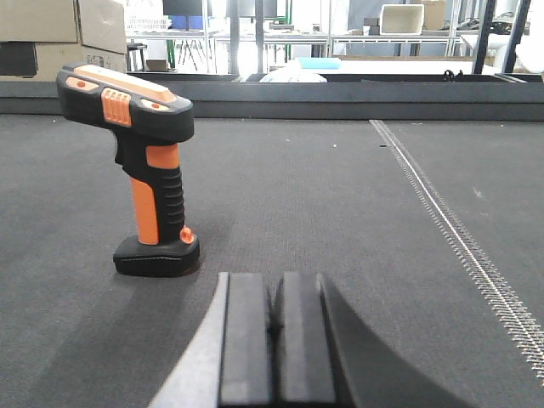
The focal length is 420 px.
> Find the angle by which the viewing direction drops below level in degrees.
25
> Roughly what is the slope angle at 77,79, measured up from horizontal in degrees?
34
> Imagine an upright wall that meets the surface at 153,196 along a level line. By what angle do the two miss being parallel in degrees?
4
